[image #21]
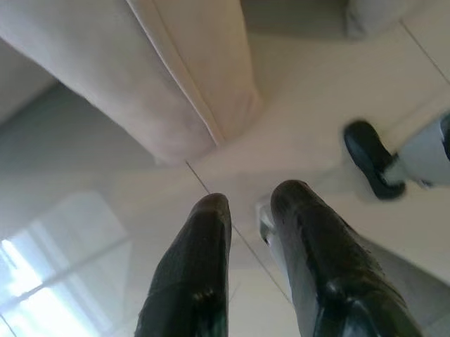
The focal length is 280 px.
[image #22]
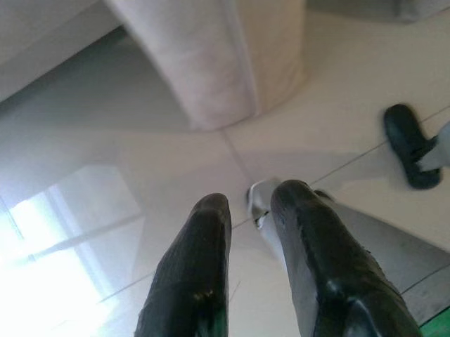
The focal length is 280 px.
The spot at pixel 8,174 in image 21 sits 86.7 cm from the camera.
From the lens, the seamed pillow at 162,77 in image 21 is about 31.3 cm away.
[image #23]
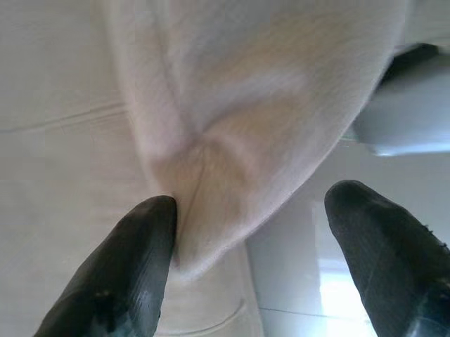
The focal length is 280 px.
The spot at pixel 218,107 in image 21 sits 44.3 cm from the camera.
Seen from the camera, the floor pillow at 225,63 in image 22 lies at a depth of 41.1 cm.
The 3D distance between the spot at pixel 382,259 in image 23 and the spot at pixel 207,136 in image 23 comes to 6.0 cm.
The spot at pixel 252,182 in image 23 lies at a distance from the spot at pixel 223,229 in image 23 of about 1.8 cm.
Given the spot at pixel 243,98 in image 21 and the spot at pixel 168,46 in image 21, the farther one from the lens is the spot at pixel 243,98 in image 21.
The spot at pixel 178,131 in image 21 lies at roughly 46.4 cm from the camera.
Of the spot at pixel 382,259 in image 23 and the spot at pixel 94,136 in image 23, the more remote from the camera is the spot at pixel 94,136 in image 23.
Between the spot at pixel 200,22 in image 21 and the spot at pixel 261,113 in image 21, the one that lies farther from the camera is the spot at pixel 261,113 in image 21.
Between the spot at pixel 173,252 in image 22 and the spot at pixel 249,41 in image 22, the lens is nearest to the spot at pixel 173,252 in image 22.
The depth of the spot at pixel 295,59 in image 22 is 48.9 cm.
